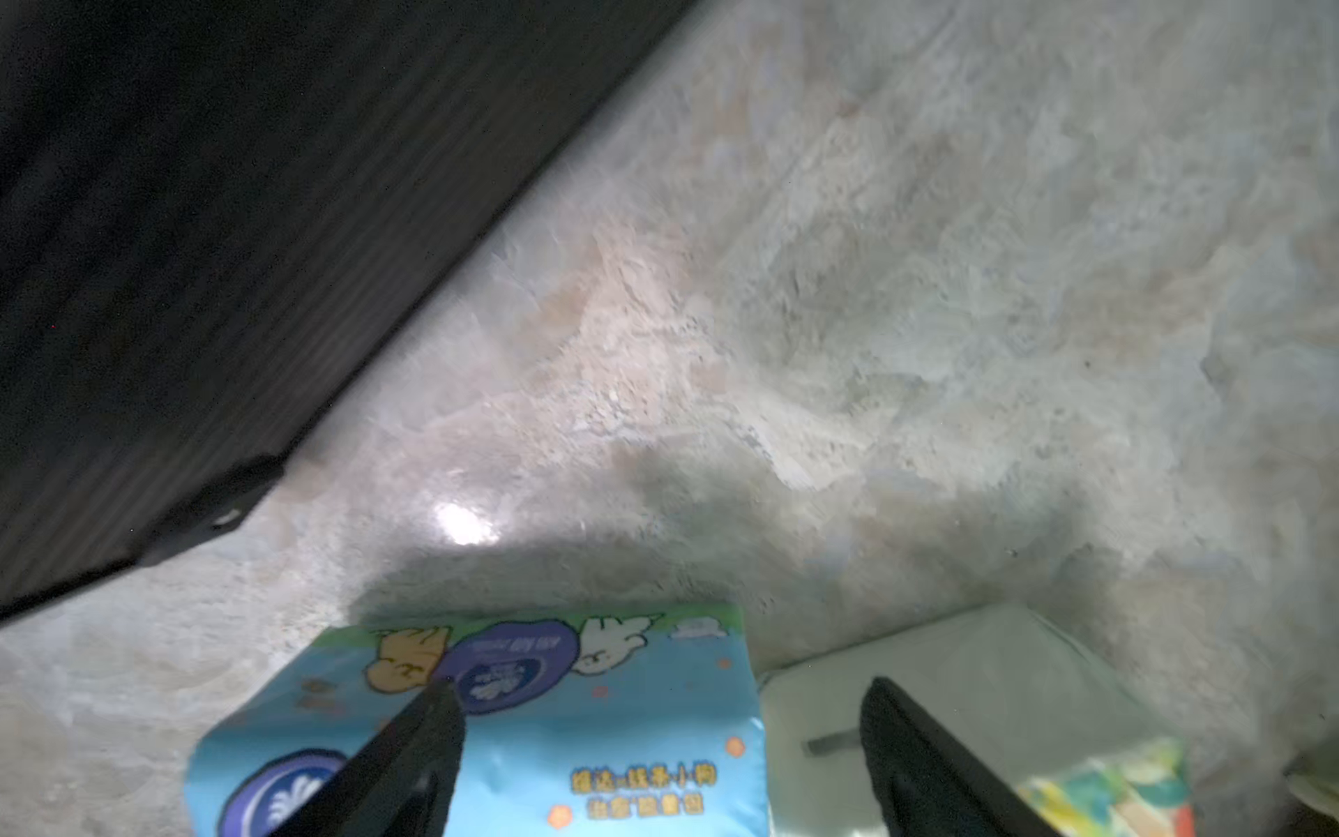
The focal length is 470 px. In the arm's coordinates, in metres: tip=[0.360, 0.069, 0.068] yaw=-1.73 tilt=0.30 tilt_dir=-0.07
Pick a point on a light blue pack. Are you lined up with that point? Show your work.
Light blue pack: pixel (607, 702)
Going straight down, the gripper lands at: (666, 556)
Offset right in the image: about -0.015 m
Offset up in the image: about -0.017 m
Image right, in the arm's axes = (cos(yaw), sin(yaw)) = (cos(-1.73), sin(-1.73)) = (-0.159, -0.987)
Image up, in the arm's axes = (-sin(yaw), cos(yaw)) = (0.987, -0.159)
Move = offset right * image right + offset up * image up = -0.015 * (-0.159, -0.987) + (-0.017) * (0.987, -0.159) = (-0.014, 0.018) m
Goal = tip + move = (0.360, 0.069) + (-0.014, 0.018) = (0.346, 0.087) m
Length of the move = sqrt((-0.014)^2 + 0.018^2) = 0.023 m
Lined up (within 0.02 m)? 0.023 >= 0.02, so no
